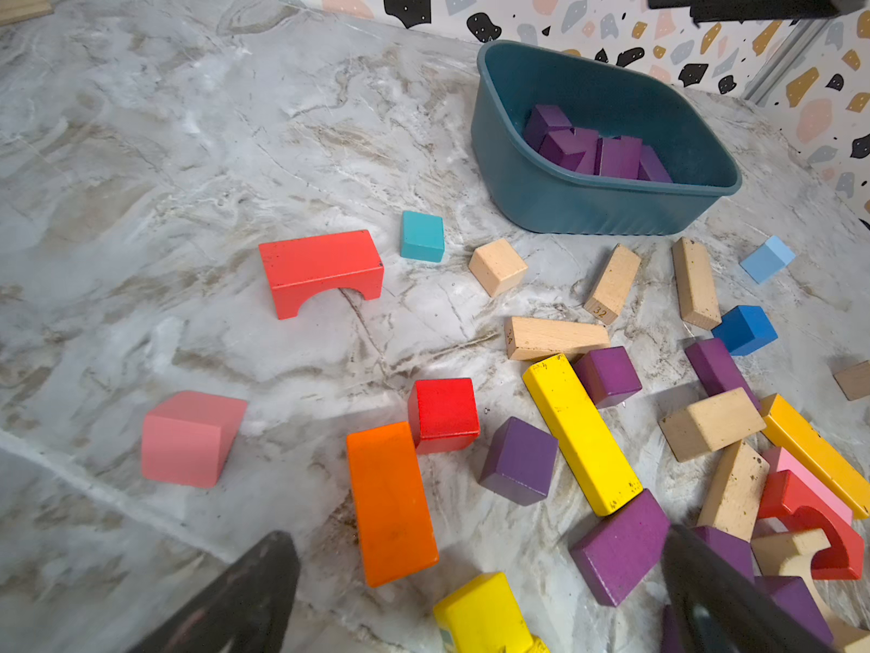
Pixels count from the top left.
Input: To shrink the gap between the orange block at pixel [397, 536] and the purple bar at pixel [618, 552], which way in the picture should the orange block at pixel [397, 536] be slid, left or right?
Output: Right
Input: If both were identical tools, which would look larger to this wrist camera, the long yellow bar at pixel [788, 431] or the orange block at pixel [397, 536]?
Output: The orange block
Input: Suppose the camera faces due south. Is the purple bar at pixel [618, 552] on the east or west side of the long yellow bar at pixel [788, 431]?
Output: East
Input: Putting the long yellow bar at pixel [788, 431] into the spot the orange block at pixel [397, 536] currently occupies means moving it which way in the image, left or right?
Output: Left
